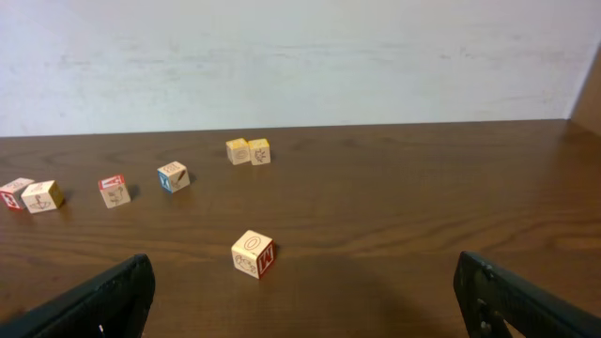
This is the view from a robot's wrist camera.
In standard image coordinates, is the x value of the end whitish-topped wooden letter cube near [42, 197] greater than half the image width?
no
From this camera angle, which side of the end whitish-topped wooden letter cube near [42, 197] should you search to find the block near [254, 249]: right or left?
right
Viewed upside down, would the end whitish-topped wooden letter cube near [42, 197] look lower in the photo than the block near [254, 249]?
yes
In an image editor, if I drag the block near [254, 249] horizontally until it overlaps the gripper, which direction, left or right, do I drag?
right
